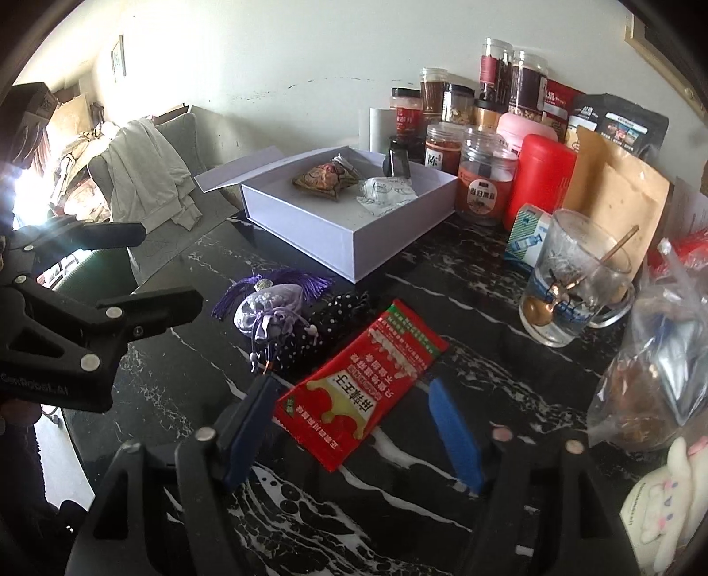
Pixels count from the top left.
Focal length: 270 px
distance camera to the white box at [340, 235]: 0.249 m
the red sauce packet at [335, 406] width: 0.054 m
